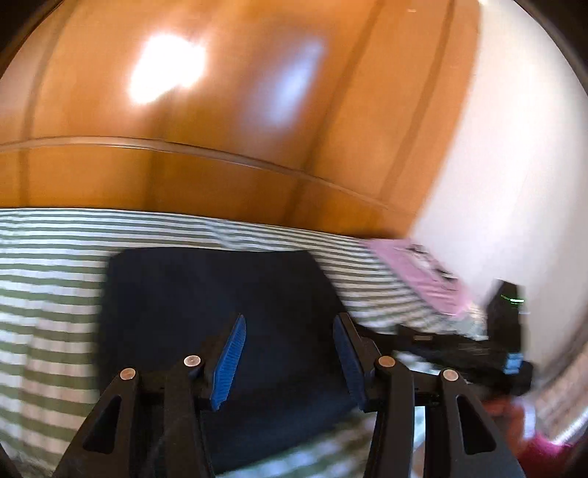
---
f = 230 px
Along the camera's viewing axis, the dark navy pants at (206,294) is 28.9 centimeters out.
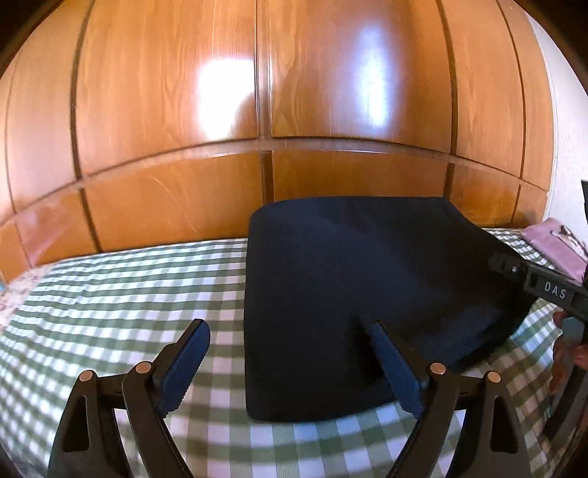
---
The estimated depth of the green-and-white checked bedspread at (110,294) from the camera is 24.2 centimeters.
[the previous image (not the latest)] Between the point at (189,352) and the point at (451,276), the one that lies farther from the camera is the point at (451,276).
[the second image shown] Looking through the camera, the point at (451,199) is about 38.8 centimeters away.
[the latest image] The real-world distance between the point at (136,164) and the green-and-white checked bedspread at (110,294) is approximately 22.6 centimeters.
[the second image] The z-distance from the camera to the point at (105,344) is 17.3 centimeters.
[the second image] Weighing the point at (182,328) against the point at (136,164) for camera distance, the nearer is the point at (182,328).
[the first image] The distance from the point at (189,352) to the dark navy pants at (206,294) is 9.3 centimeters.
